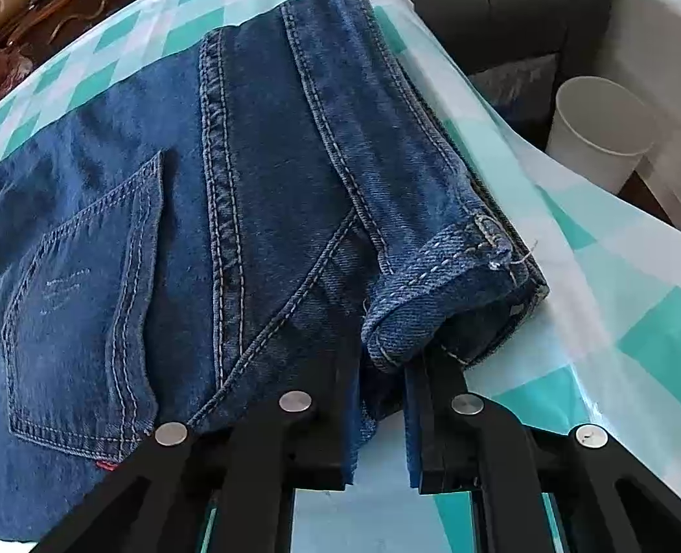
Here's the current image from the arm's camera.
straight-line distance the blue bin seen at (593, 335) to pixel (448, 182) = no blue bin in this image
camera range to the white bin = 25.8 inches
farther from viewpoint the back pocket vs pixel (189, 380) = the back pocket
